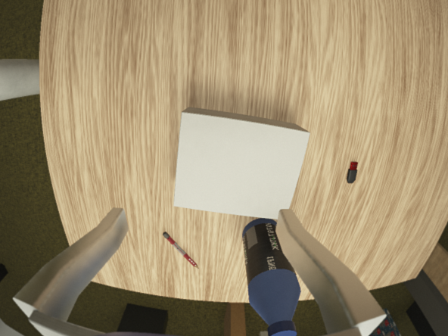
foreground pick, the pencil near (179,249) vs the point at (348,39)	The point at (348,39).
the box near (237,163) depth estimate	25.4 cm.
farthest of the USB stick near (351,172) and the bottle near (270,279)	The USB stick.
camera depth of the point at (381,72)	26.5 cm.
